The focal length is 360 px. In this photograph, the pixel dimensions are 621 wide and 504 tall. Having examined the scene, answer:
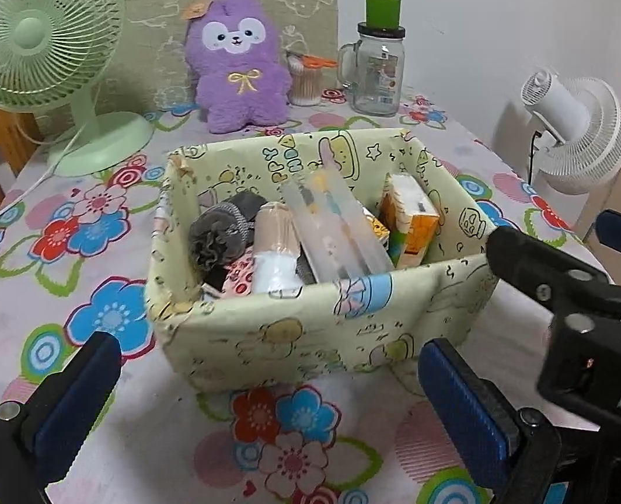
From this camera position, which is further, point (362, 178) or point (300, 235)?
point (362, 178)

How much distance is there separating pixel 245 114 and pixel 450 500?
484 millimetres

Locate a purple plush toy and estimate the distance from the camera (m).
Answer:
(240, 64), 0.431 m

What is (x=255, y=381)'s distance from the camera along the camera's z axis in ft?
0.678

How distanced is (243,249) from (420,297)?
5.03 inches

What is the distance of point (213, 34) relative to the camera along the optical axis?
42.0 cm

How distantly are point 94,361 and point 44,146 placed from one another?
22.60 inches

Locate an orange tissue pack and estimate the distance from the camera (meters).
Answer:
[412, 216], 0.229 meters

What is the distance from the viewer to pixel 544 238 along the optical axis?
13.30 inches

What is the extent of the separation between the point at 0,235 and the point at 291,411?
389 mm

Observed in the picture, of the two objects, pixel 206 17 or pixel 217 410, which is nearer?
pixel 217 410

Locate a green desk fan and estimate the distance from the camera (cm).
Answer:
(36, 40), 23.5 cm

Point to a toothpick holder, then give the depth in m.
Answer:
(304,82), 0.514 m

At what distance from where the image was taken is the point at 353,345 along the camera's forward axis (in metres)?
0.195

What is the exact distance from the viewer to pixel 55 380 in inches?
2.85

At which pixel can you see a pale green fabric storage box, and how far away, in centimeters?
[310, 338], 17.6 centimeters

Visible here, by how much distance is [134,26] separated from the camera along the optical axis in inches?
17.11

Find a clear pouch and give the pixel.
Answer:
(334, 227)

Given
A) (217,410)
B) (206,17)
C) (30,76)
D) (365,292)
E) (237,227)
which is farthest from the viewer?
(206,17)

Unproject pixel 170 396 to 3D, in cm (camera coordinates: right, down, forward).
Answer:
(-9.1, 9.9, 21.3)

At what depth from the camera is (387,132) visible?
28.0 centimetres

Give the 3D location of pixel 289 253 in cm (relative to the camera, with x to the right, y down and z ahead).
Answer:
(-1.3, 0.1, 22.8)

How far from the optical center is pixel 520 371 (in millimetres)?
231
